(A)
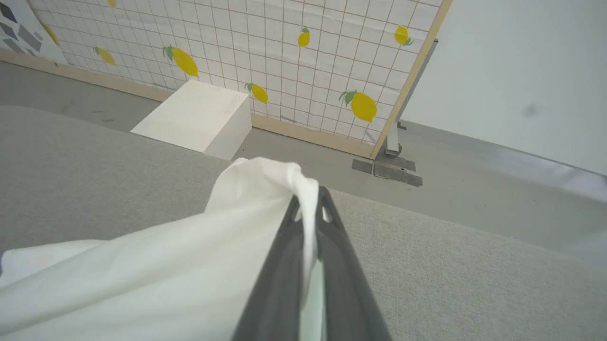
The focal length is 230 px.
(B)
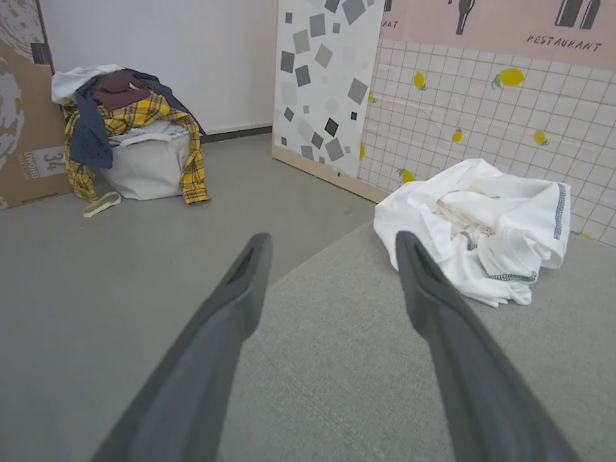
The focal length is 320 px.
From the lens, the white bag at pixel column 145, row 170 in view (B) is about 117 centimetres away.
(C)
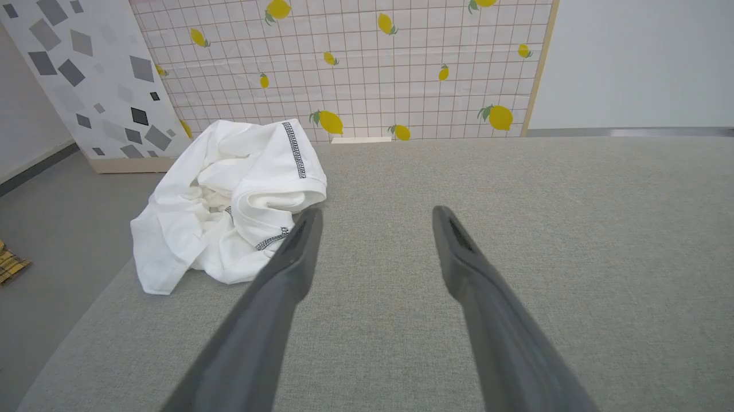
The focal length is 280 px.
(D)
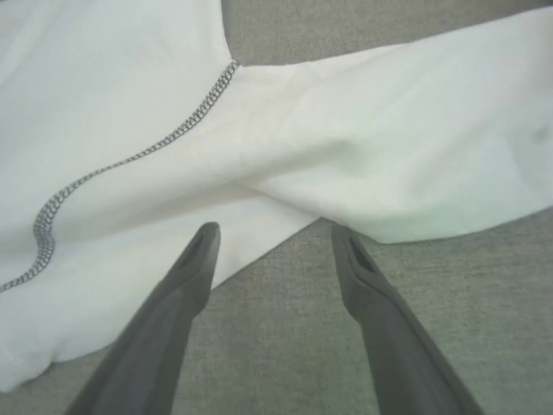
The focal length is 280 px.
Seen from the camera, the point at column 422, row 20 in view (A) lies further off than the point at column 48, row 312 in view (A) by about 35 centimetres.
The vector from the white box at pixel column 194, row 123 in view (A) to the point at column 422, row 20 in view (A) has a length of 63 centimetres.
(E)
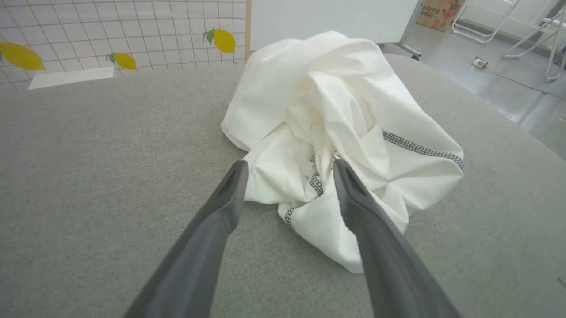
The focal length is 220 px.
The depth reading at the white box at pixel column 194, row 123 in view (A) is 66 centimetres.
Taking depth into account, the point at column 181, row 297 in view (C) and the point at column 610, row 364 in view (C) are 37 centimetres apart.
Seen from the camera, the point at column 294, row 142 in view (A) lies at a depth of 86 centimetres.
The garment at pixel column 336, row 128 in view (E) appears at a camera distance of 16 centimetres.
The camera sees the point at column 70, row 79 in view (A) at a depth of 95 centimetres.
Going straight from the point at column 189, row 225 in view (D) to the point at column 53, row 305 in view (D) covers 7 centimetres.
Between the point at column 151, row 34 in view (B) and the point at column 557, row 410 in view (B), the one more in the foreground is the point at column 557, row 410 in view (B).
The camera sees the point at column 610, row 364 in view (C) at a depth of 19 centimetres.
